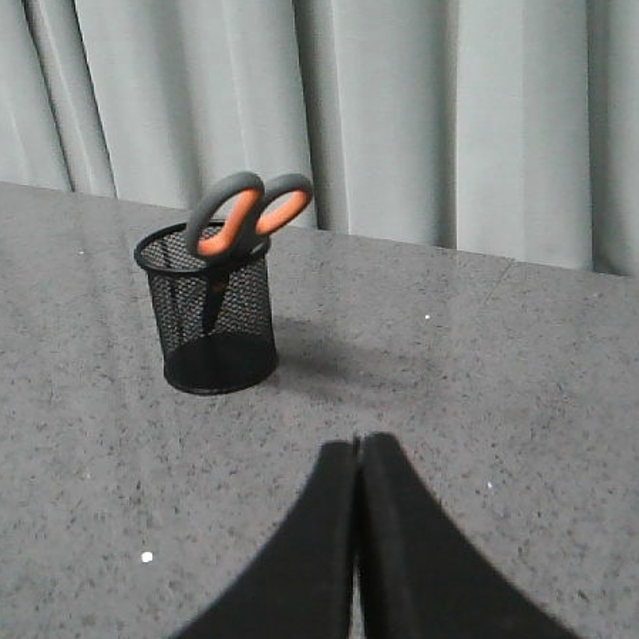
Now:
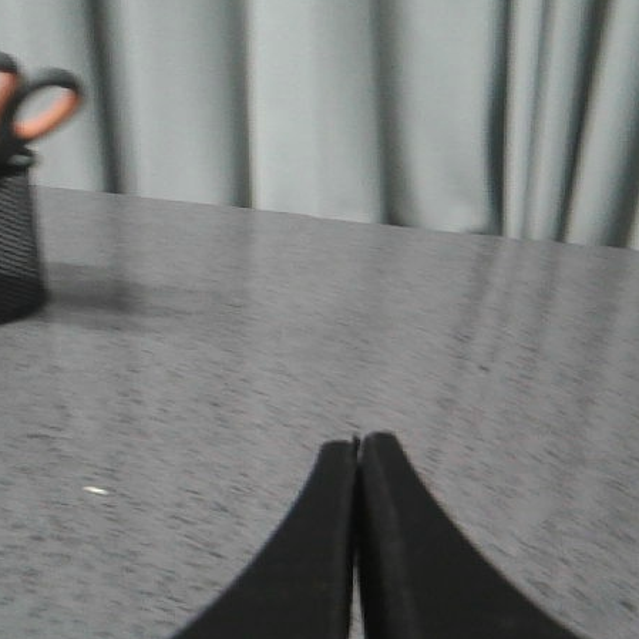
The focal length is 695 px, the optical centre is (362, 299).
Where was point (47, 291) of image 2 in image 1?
[277, 353]
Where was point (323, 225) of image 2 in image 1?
[528, 272]
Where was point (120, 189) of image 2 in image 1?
[327, 225]
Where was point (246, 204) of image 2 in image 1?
[448, 243]
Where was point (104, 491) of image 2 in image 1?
hidden
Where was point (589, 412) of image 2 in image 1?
out of view
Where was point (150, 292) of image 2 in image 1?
[366, 357]
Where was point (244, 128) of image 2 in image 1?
[449, 170]
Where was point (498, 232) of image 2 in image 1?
out of view
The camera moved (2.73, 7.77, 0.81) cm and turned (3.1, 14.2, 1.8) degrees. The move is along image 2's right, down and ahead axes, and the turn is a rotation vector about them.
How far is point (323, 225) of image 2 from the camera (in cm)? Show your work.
Same point in image 1: (528, 272)
Lens distortion: small
Corrected for the turn = (528, 272) rotated by (-3.1, -14.2, -1.8) degrees = (352, 308)
Shift in y = 308 - 225 = 83 px
Pixels from centre = 308 - 299 = 9 px
Depth = (focal length * move down - pixels from centre * move ahead) / shift = (695 * 7.77 - 9 * 0.81) / 83 = (5400.15 - 7.29) / 83 = 5392.86 / 83 = 65.0 cm
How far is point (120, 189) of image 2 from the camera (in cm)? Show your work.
Same point in image 1: (327, 225)
Lens distortion: small
Corrected for the turn = (327, 225) rotated by (-3.1, -14.2, -1.8) degrees = (147, 265)
Shift in y = 265 - 189 = 76 px
Pixels from centre = 265 - 299 = -34 px
Depth = (focal length * move down - pixels from centre * move ahead) / shift = (695 * 7.77 - (-34) * 0.81) / 76 = (5400.15 - (-27.54)) / 76 = 5427.69 / 76 = 71.4 cm
